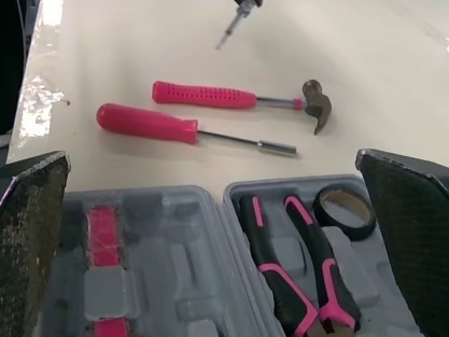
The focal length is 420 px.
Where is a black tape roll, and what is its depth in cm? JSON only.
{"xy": [337, 195], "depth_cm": 31.3}
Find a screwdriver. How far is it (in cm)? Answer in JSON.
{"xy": [114, 117], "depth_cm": 36.0}
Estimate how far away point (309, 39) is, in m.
0.56
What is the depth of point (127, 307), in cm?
22.0
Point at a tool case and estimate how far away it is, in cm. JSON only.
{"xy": [191, 294], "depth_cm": 24.1}
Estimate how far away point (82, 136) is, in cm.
35.6
